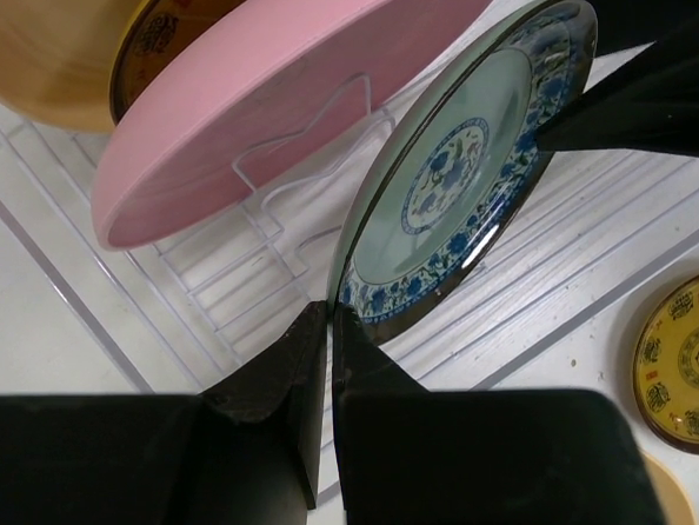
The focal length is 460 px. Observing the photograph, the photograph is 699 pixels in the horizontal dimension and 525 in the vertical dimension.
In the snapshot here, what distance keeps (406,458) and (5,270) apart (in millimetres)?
358

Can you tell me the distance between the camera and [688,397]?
368 mm

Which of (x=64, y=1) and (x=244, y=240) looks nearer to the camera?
(x=64, y=1)

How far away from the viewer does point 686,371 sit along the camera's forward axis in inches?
14.43

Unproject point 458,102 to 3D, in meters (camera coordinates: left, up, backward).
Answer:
(-0.037, 0.055, -0.159)

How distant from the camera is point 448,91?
11.9 cm

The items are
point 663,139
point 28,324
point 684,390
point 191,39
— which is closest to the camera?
point 663,139

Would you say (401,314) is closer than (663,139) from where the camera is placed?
No

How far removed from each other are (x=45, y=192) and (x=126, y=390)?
0.475 ft

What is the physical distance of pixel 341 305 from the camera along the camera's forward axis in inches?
5.52

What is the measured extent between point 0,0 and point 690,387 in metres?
0.49

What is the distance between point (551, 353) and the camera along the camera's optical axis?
0.35 meters

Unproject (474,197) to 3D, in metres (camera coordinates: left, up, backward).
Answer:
(-0.061, 0.032, -0.225)

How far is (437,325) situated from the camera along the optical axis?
0.34 m

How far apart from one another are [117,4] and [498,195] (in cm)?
19.5

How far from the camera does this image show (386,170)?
0.12 m

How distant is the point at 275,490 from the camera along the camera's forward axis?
2.38 inches

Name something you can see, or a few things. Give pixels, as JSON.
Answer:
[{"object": "pink plate", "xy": [284, 92]}]
